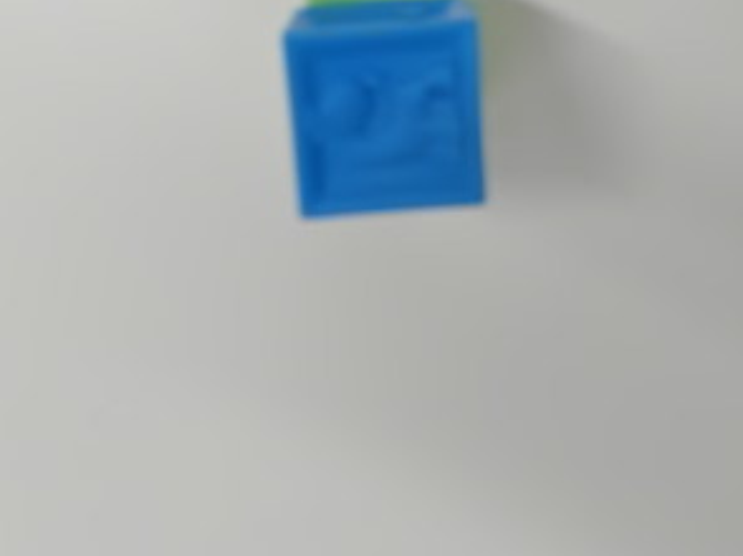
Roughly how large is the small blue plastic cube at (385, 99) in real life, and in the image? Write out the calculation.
Physical size ≈ 6.0 cm
Opposite edges: (378, 4), (395, 208)
Size in pixels = sqrt((395 - 378)^2 + (208 - 4)^2) = 205 px
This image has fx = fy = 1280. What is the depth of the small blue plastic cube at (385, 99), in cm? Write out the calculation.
Depth = focal length * physical size / size in pixels = 1280 * 6.0 / 205 = 37.5 cm
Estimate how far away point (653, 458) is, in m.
0.502
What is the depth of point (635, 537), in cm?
51.1
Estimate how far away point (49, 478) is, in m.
0.506
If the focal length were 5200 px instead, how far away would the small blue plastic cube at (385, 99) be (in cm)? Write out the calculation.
Depth = focal length * physical size / size in pixels = 5200 * 6.0 / 205 = 152.2 cm
